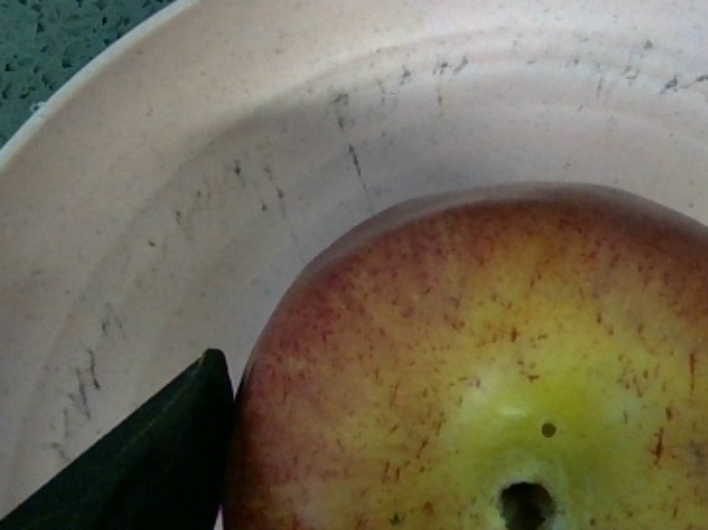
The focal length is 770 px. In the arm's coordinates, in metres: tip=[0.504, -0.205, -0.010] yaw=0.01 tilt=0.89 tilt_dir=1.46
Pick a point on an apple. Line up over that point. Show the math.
Apple: at (541, 440)
Going straight down, the gripper lands at: (516, 383)
Error right in the picture: about -0.004 m
Error up in the picture: about -0.009 m
Picture right, in the arm's axes = (cos(yaw), sin(yaw)) = (cos(0.01), sin(0.01)) = (1.000, 0.010)
Picture up, in the arm's axes = (-sin(yaw), cos(yaw)) = (-0.010, 1.000)
Move = error right * picture right + error up * picture up = -0.004 * (1.000, 0.010) + (-0.009) * (-0.010, 1.000) = (-0.004, -0.009) m
New position = tip + move = (0.504, -0.205) + (-0.004, -0.009) = (0.500, -0.214) m
Distance to move = sqrt((-0.004)^2 + (-0.009)^2) = 0.010 m
Lined up already (within 0.02 m)? 0.010 < 0.02, so yes
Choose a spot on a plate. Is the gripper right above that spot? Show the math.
Plate: at (396, 56)
Going straight down, the gripper lands at: (516, 383)
Error right in the picture: about -0.015 m
Error up in the picture: about 0.067 m
Picture right, in the arm's axes = (cos(yaw), sin(yaw)) = (cos(0.01), sin(0.01)) = (1.000, 0.010)
Picture up, in the arm's axes = (-sin(yaw), cos(yaw)) = (-0.010, 1.000)
Move = error right * picture right + error up * picture up = -0.015 * (1.000, 0.010) + 0.067 * (-0.010, 1.000) = (-0.016, 0.067) m
New position = tip + move = (0.504, -0.205) + (-0.016, 0.067) = (0.488, -0.138) m
Distance to move = sqrt((-0.016)^2 + 0.067^2) = 0.069 m
Lined up (within 0.02 m)? 0.069 >= 0.02, so no
